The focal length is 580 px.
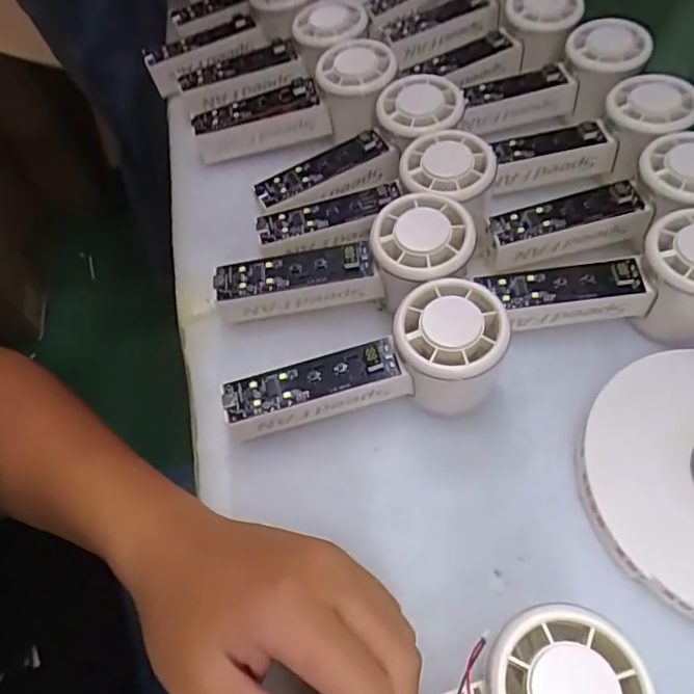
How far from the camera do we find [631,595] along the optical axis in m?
0.27

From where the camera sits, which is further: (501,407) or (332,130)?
(332,130)

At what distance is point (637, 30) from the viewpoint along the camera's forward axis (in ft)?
1.38

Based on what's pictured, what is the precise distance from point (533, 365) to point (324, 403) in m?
0.13

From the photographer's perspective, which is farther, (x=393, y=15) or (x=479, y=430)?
(x=393, y=15)

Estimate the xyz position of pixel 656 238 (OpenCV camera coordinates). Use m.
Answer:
(0.174, -0.061, 0.325)

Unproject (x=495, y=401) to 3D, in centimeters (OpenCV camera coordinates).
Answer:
(8.5, 3.1, 33.2)

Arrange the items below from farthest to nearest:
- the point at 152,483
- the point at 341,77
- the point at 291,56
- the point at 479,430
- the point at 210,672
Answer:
the point at 291,56 > the point at 341,77 > the point at 479,430 > the point at 152,483 > the point at 210,672

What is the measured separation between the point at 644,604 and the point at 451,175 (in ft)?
0.80

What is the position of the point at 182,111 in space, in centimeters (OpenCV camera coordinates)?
(-12.9, -18.4, 45.2)

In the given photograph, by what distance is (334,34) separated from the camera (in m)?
0.43

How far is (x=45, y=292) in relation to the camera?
1313 millimetres

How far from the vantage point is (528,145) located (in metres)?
0.39

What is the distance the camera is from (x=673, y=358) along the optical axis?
1.042 feet

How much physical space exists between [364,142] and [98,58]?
406 millimetres

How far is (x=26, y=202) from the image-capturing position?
128.3 centimetres

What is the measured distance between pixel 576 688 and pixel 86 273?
1.39m

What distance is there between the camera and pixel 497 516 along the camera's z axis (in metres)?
0.30

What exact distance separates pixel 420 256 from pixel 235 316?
0.12 meters

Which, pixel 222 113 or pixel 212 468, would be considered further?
pixel 222 113

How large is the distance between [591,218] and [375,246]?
140 millimetres

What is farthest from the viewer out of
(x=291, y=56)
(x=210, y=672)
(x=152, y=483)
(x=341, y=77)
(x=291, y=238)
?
(x=291, y=56)

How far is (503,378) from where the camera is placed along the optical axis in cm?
33.8
